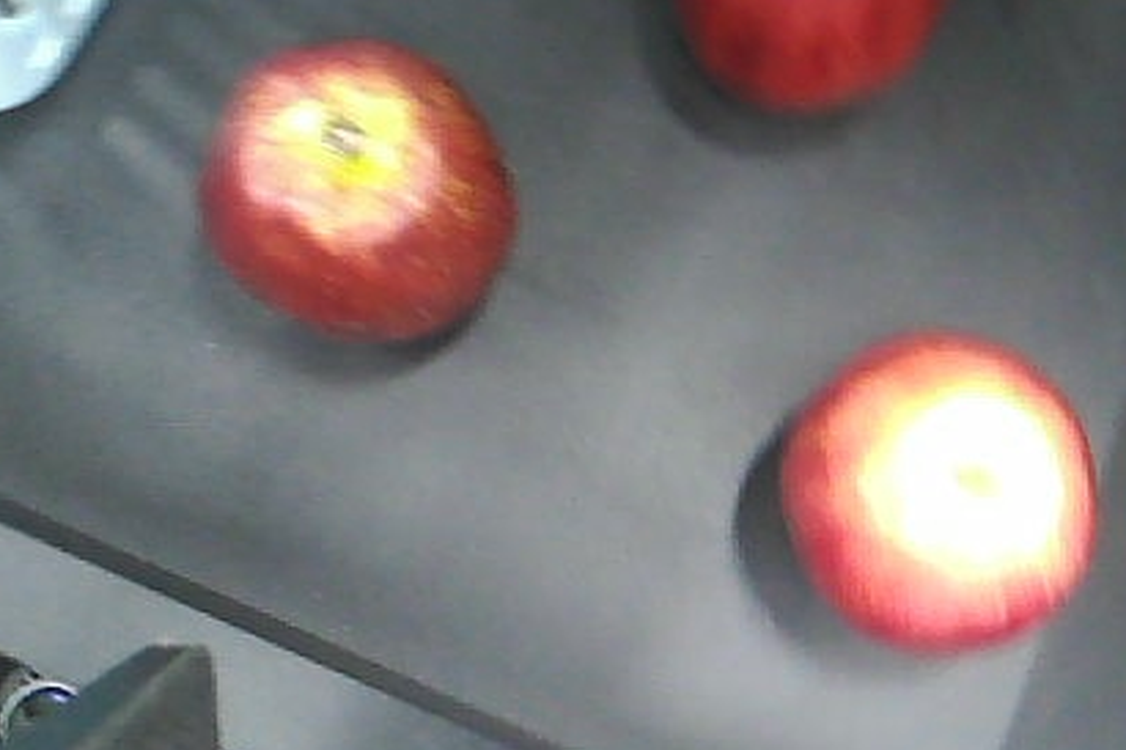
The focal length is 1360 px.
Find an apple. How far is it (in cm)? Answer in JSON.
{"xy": [355, 185], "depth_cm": 30.3}
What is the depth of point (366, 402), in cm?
36.6
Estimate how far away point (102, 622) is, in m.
0.300
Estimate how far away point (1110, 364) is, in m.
0.396
